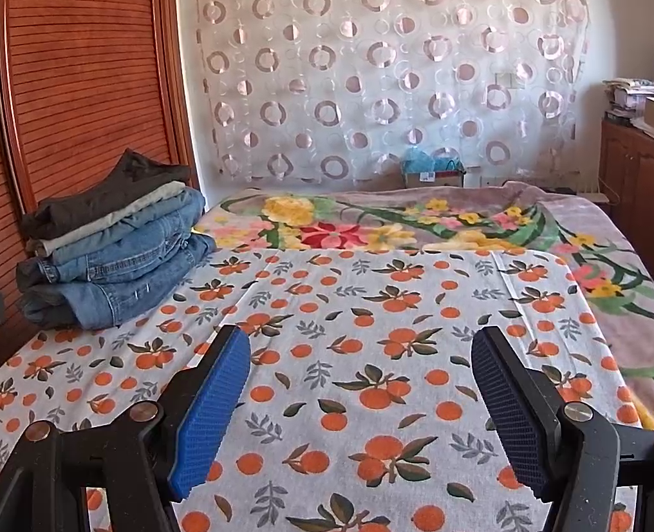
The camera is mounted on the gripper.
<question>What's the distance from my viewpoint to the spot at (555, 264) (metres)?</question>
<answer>0.49</answer>
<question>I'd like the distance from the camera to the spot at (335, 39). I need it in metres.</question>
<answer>1.87</answer>
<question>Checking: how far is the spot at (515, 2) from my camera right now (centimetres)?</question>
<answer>155</answer>
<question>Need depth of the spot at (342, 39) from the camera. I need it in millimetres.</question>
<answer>1860</answer>
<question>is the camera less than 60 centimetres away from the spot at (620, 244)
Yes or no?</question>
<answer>no</answer>
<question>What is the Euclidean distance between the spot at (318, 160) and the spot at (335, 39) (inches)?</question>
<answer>27</answer>
